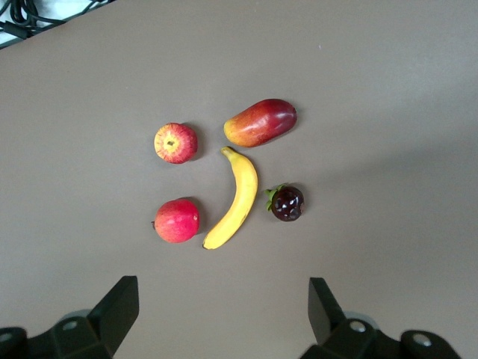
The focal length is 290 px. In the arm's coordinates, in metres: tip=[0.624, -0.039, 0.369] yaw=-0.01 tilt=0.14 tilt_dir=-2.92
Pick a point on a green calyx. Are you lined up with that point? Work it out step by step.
Green calyx: at (269, 192)
Going straight down, the gripper lands at: (263, 191)
Error right in the picture: about 0.012 m
Error up in the picture: about 0.000 m
Picture right, in the arm's axes = (cos(yaw), sin(yaw)) = (cos(-0.01), sin(-0.01)) = (1.000, -0.010)
Picture up, in the arm's axes = (-sin(yaw), cos(yaw)) = (0.010, 1.000)
Move = error right * picture right + error up * picture up = 0.012 * (1.000, -0.010) + 0.000 * (0.010, 1.000) = (0.012, 0.000) m
New position = tip + move = (0.624, -0.039) + (0.012, 0.000) = (0.636, -0.039) m
Length of the move = sqrt(0.012^2 + 0.000^2) = 0.012 m
Lined up (within 0.02 m)? 0.012 < 0.02, so yes
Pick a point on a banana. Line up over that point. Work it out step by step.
Banana: at (244, 172)
Going straight down, the gripper lands at: (263, 191)
Error right in the picture: about -0.030 m
Error up in the picture: about 0.039 m
Picture right, in the arm's axes = (cos(yaw), sin(yaw)) = (cos(-0.01), sin(-0.01)) = (1.000, -0.010)
Picture up, in the arm's axes = (-sin(yaw), cos(yaw)) = (0.010, 1.000)
Move = error right * picture right + error up * picture up = -0.030 * (1.000, -0.010) + 0.039 * (0.010, 1.000) = (-0.030, 0.039) m
New position = tip + move = (0.624, -0.039) + (-0.030, 0.039) = (0.594, 0.000) m
Length of the move = sqrt((-0.030)^2 + 0.039^2) = 0.049 m
Lined up to begin with (within 0.02 m)? 0.049 >= 0.02, so no
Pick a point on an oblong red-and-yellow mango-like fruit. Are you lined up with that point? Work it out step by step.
Oblong red-and-yellow mango-like fruit: at (269, 117)
Going straight down, the gripper lands at: (263, 191)
Error right in the picture: about 0.015 m
Error up in the picture: about 0.127 m
Picture right, in the arm's axes = (cos(yaw), sin(yaw)) = (cos(-0.01), sin(-0.01)) = (1.000, -0.010)
Picture up, in the arm's axes = (-sin(yaw), cos(yaw)) = (0.010, 1.000)
Move = error right * picture right + error up * picture up = 0.015 * (1.000, -0.010) + 0.127 * (0.010, 1.000) = (0.016, 0.127) m
New position = tip + move = (0.624, -0.039) + (0.016, 0.127) = (0.640, 0.088) m
Length of the move = sqrt(0.016^2 + 0.127^2) = 0.128 m
Lined up (within 0.02 m)? 0.128 >= 0.02, so no
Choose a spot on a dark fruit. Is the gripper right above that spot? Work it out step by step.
Dark fruit: at (286, 198)
Going straight down, the gripper lands at: (263, 191)
Error right in the picture: about 0.041 m
Error up in the picture: about -0.005 m
Picture right, in the arm's axes = (cos(yaw), sin(yaw)) = (cos(-0.01), sin(-0.01)) = (1.000, -0.010)
Picture up, in the arm's axes = (-sin(yaw), cos(yaw)) = (0.010, 1.000)
Move = error right * picture right + error up * picture up = 0.041 * (1.000, -0.010) + (-0.005) * (0.010, 1.000) = (0.041, -0.005) m
New position = tip + move = (0.624, -0.039) + (0.041, -0.005) = (0.665, -0.044) m
Length of the move = sqrt(0.041^2 + (-0.005)^2) = 0.041 m
Lined up (within 0.02 m)? 0.041 >= 0.02, so no
